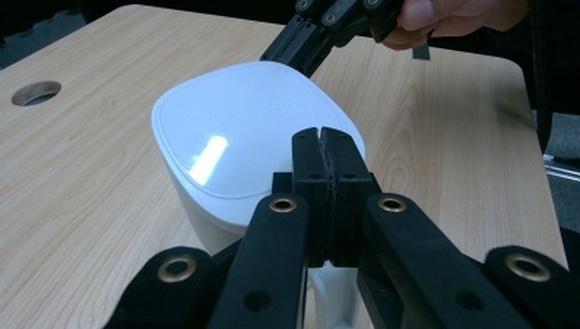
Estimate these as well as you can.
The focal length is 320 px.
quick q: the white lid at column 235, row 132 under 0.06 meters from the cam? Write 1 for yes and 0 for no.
0
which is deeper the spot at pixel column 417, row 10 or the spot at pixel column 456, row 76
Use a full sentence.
The farther one is the spot at pixel column 456, row 76.
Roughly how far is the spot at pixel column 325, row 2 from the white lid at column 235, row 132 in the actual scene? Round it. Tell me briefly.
Straight line: 0.10 meters.
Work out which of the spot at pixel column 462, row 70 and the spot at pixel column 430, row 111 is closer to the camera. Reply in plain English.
The spot at pixel column 430, row 111, by the look of it.
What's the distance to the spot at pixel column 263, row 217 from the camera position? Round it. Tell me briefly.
That's 0.07 meters.
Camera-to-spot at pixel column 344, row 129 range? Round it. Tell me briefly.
It's roughly 0.12 meters from the lens.
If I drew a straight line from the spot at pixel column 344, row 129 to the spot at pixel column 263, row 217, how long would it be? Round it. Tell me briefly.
0.06 meters or so.
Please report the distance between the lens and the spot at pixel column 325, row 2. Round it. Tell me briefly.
About 0.18 meters from the camera.
